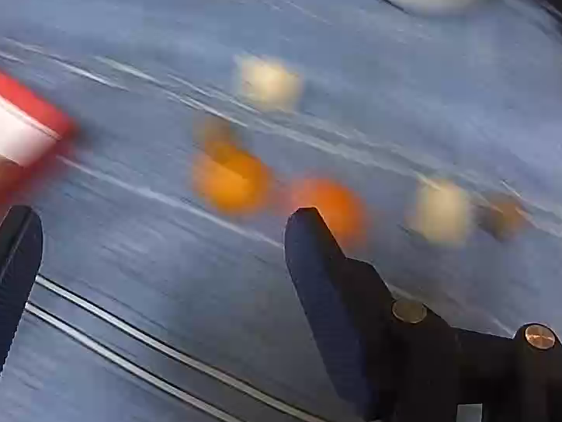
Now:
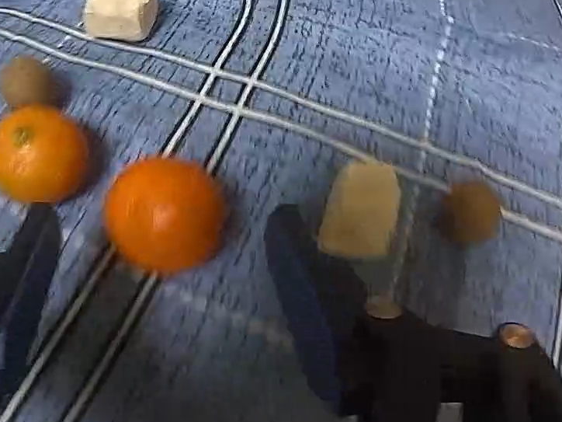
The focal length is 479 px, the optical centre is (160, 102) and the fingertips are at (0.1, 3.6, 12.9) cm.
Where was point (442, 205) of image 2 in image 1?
[488, 211]
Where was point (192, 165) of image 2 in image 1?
[339, 180]
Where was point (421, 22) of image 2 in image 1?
[470, 94]
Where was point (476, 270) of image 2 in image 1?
[512, 256]
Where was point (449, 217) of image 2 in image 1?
[493, 218]
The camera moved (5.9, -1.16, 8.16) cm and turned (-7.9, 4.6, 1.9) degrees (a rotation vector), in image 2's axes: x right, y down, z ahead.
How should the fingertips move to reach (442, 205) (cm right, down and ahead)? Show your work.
Match in image 1: (488, 211)
Lens distortion: too large to triangulate
Depth ≈ 13.1 cm
Right of the camera ≈ 9.0 cm
Down from the camera ≈ 3.3 cm
From the fingertips = (right, down, depth) - fingertips = (9.0, 3.3, 13.1) - (0.1, 3.6, 12.9) = (8.9, -0.3, 0.2) cm
Between the fingers? no
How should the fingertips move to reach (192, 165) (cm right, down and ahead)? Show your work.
Match in image 1: (339, 180)
Lens distortion: too large to triangulate
Depth ≈ 13.4 cm
Right of the camera = (x - centre x) * depth / focal length = (192 - 160) * 13.4 / 479 = 0.9 cm
Down from the camera = (y - centre y) * depth / focal length = (165 - 102) * 13.4 / 479 = 1.8 cm
From the fingertips = (right, down, depth) - fingertips = (0.9, 1.8, 13.4) - (0.1, 3.6, 12.9) = (0.8, -1.8, 0.5) cm
Between the fingers? maybe
